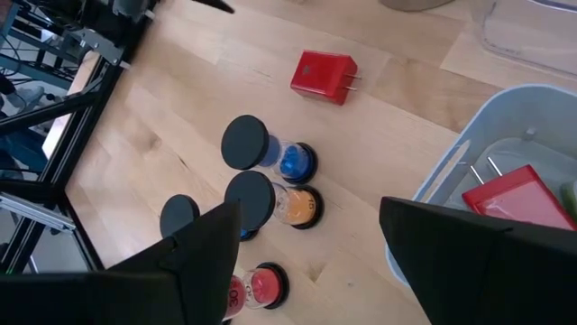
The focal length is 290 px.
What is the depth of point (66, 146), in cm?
59.4
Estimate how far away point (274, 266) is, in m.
0.312
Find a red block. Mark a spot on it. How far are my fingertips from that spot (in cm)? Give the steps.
Where the fingertips would meet: pixel (316, 211), depth ≈ 10.9 cm
Red block: pixel (325, 72), depth ≈ 29.6 cm
Forward = object depth - fingertip depth = 29.6 - 10.9 = 18.7 cm
Right of the fingertips ≈ 2.8 cm
Down from the fingertips ≈ -10.9 cm
Straight-line distance = √(forward² + right² + down²) = √(18.7² + 2.8² + (-10.9)²) = 21.8 cm
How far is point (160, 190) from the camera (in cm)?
43.9
